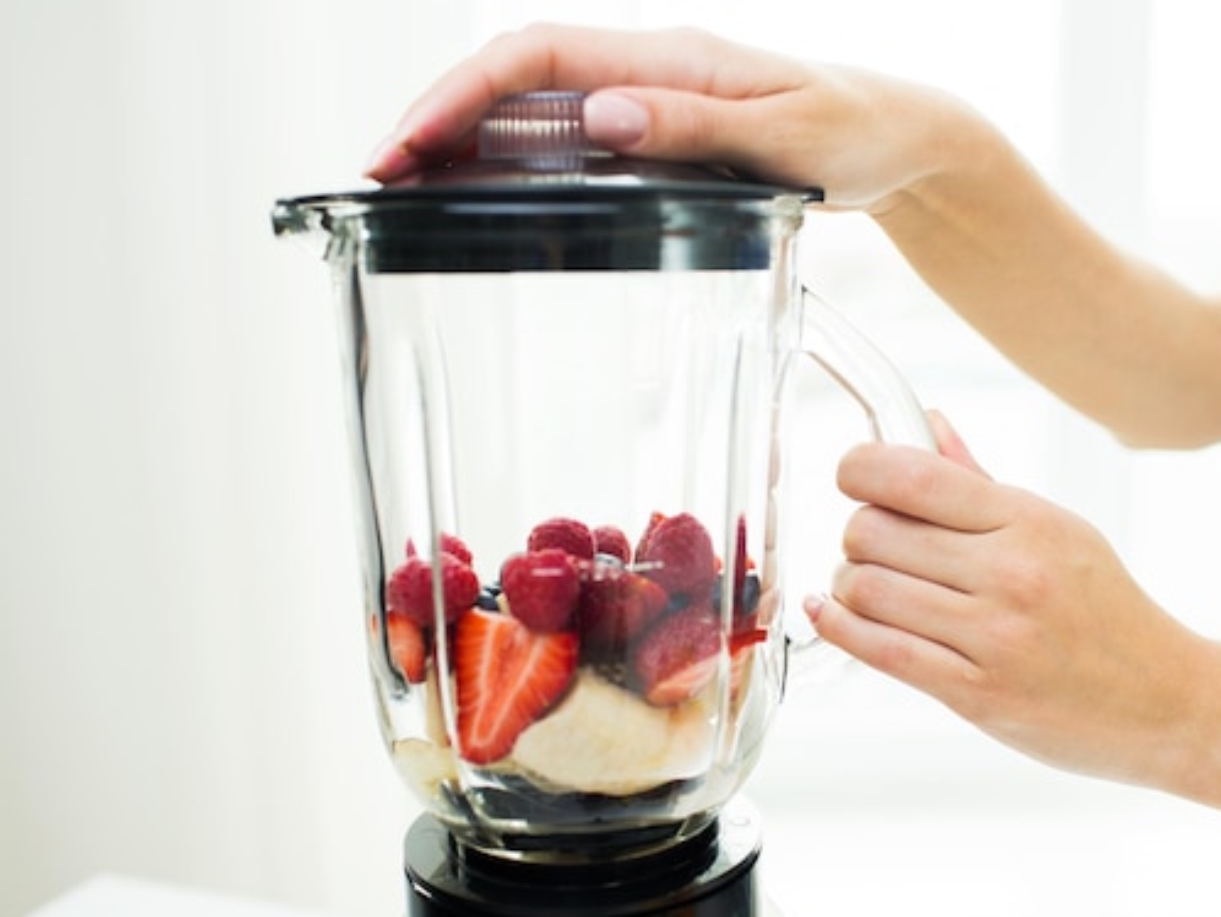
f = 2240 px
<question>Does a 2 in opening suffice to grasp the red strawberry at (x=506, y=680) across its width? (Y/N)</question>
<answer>Y</answer>
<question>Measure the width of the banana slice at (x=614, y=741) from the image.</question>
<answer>Around 1.3 in</answer>
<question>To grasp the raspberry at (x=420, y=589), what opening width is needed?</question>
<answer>Around 0.8 in</answer>
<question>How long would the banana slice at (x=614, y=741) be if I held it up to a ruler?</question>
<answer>Around 2.4 in</answer>
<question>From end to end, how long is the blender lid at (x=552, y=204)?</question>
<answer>Around 6.3 in</answer>
